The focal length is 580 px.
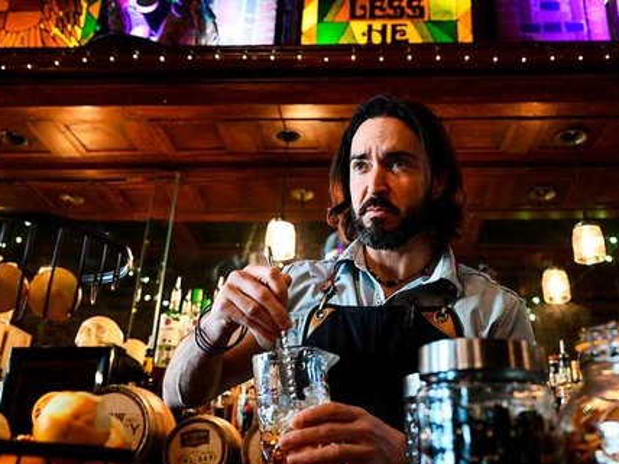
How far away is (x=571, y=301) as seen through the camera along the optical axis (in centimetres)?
567

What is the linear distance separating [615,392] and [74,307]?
1.63m

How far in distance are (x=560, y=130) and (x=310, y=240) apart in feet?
8.63

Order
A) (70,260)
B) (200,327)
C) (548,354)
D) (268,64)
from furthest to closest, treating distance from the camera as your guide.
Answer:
(70,260)
(548,354)
(268,64)
(200,327)

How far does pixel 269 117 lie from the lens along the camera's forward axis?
3.91m

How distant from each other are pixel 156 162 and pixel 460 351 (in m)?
4.22

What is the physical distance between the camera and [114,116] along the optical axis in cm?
402

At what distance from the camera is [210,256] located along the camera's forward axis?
6.02m

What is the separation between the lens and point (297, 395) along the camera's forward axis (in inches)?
38.9

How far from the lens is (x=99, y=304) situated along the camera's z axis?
238 inches

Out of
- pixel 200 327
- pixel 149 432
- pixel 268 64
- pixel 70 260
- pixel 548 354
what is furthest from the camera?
pixel 70 260

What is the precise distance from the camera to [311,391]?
3.26 feet

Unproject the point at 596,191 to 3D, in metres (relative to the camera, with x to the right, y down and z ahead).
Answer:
(2.28, -0.32, 4.45)

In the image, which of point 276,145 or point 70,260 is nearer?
point 276,145

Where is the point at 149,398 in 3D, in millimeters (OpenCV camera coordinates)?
(-561, 586, 2138)

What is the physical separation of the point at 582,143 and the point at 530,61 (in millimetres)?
791

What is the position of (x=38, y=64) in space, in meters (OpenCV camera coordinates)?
(-1.77, -1.10, 3.90)

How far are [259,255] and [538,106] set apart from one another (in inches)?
84.2

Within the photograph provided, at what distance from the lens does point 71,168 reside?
15.2 ft

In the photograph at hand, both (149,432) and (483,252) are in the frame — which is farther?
(483,252)

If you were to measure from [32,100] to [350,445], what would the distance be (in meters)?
3.79

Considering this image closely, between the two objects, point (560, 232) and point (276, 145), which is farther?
point (560, 232)

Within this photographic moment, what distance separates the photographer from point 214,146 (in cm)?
430
